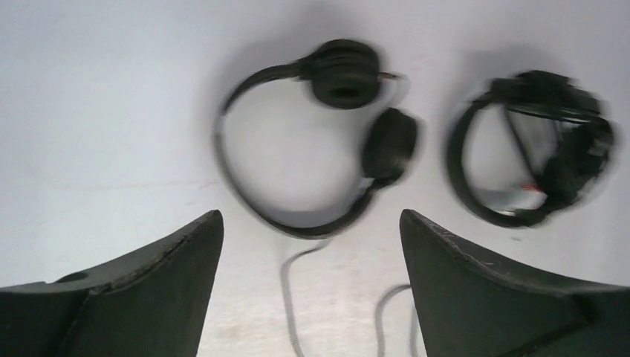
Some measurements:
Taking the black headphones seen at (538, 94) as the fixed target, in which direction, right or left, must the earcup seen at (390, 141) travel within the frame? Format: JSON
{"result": "right"}
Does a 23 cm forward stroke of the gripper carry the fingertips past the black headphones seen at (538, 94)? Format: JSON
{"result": true}
